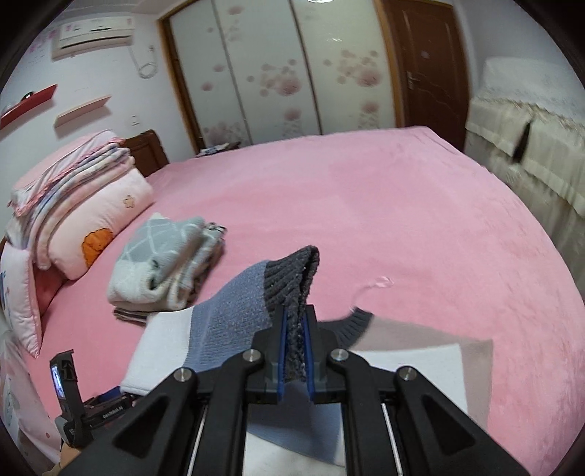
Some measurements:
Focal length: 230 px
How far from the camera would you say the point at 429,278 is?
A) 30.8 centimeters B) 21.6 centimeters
A
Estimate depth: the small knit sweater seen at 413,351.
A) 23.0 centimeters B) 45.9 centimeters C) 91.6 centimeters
A
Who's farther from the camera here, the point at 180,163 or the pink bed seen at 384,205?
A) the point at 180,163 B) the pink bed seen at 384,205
A
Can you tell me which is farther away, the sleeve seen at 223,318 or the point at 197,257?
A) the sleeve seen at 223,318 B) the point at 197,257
B
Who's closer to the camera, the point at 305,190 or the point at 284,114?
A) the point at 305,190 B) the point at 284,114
A
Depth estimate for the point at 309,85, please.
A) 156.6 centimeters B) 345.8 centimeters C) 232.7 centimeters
A
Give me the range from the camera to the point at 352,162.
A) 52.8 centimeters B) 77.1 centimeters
B
